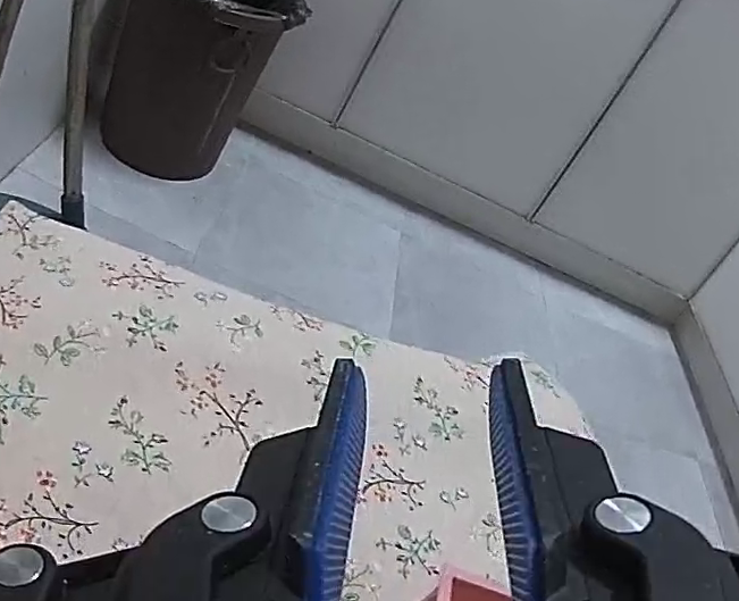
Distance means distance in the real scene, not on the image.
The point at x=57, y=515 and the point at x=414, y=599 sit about 20.5 cm from each other.
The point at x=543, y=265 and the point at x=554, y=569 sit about 133.7 cm from each other.
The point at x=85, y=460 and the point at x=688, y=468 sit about 101.7 cm from each other.
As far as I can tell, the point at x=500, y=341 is 112.3 cm from the camera.
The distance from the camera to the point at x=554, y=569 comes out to 7.6 cm.
